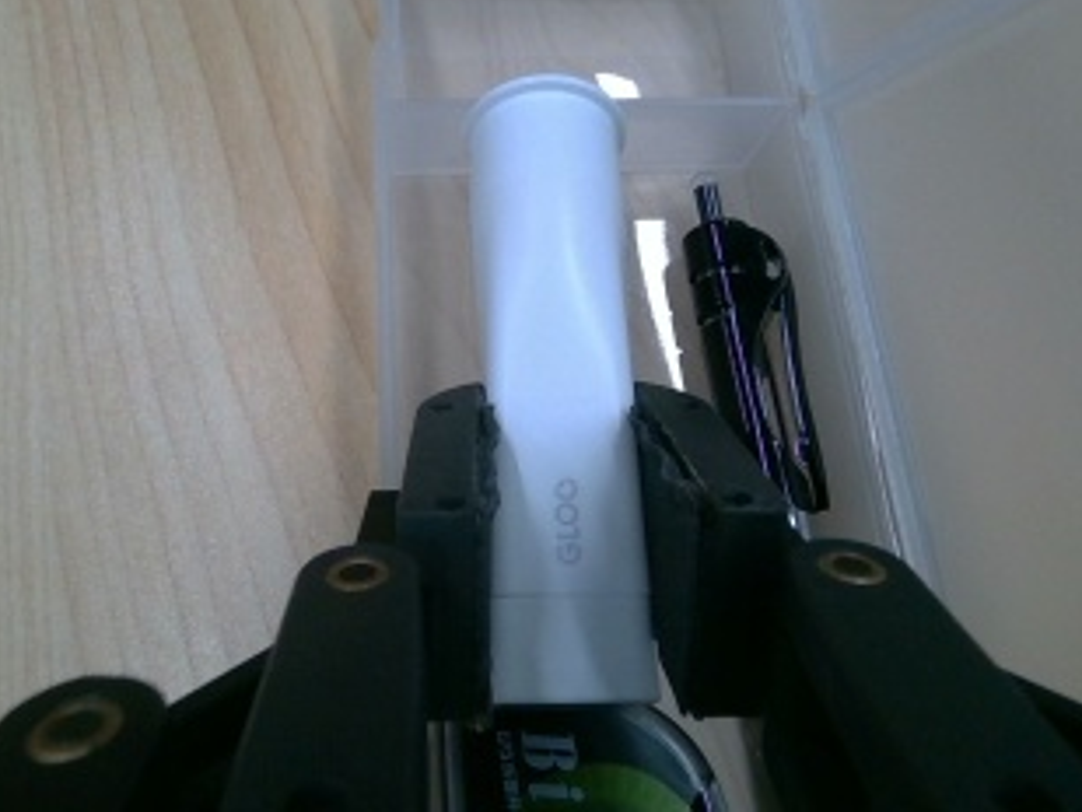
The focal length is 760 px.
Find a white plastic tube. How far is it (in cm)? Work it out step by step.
Location: (572, 638)
Edge pixels: (547, 77), (576, 703)
Size in pixels = √((576 − 547)² + (703 − 77)²) = 627 px
True size ≈ 6.9 cm
Depth = focal length × true size / size in pixels = 760 × 6.9 / 627 = 8.4 cm
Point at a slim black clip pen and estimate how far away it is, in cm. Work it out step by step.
Location: (733, 257)
Edge pixels: (705, 357), (798, 339)
Size in pixels = √((798 − 705)² + (357 − 339)²) = 95 px
True size ≈ 1.5 cm
Depth = focal length × true size / size in pixels = 760 × 1.5 / 95 = 12.0 cm
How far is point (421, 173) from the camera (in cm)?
14.1
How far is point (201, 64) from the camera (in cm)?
14.5
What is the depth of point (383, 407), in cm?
12.6
